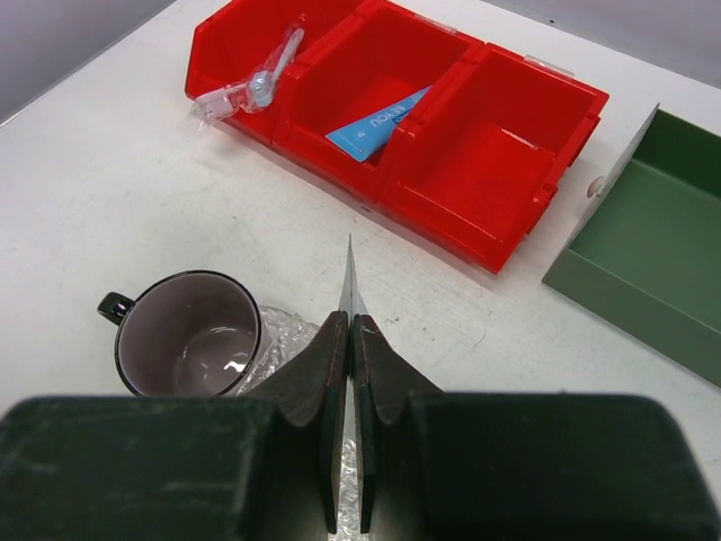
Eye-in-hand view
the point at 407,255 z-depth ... 15.5 in
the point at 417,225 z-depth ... 14.8 in
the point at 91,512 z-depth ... 1.1 in
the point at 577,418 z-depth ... 1.3 in
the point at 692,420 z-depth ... 12.7 in
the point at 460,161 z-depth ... 17.1 in
